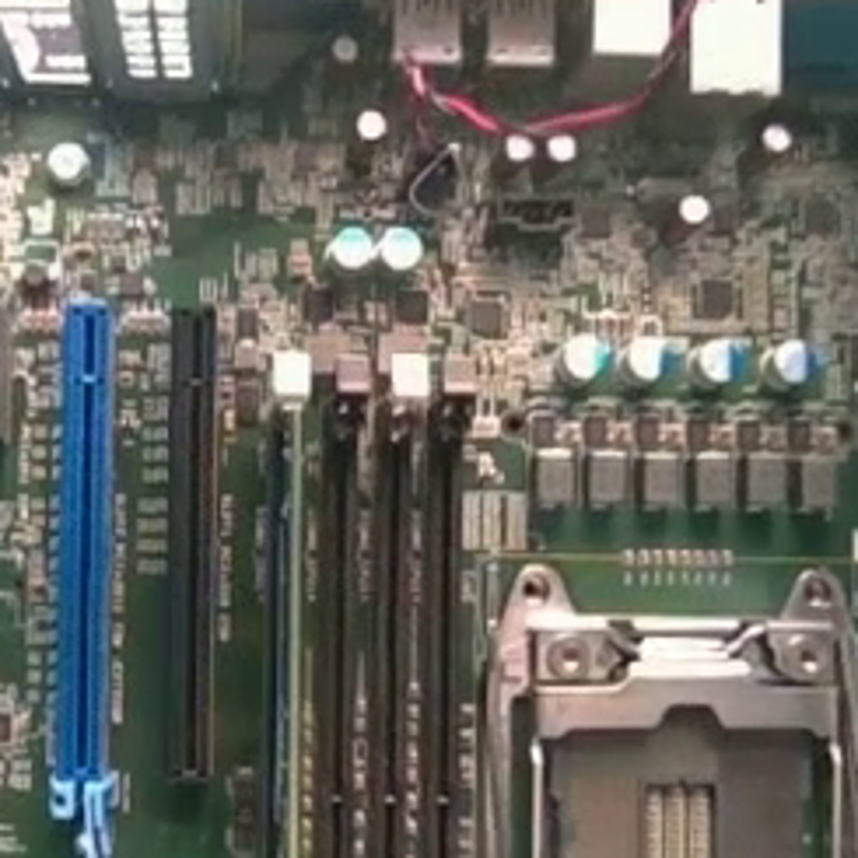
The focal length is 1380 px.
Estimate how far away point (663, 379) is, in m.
0.273
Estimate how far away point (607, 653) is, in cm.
26.8
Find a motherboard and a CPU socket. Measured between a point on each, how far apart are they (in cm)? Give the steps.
Motherboard: pixel (148, 590), depth ≈ 26.9 cm
CPU socket: pixel (660, 754), depth ≈ 26.7 cm
Difference in the image plane ≈ 10.4 cm
Depth difference = 26.9 − 26.7 = 0.2 cm
Total distance = √(difference in the image plane² + depth difference²) = √(10.4² + 0.2²) = 10.4 cm
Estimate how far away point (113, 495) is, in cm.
27.0
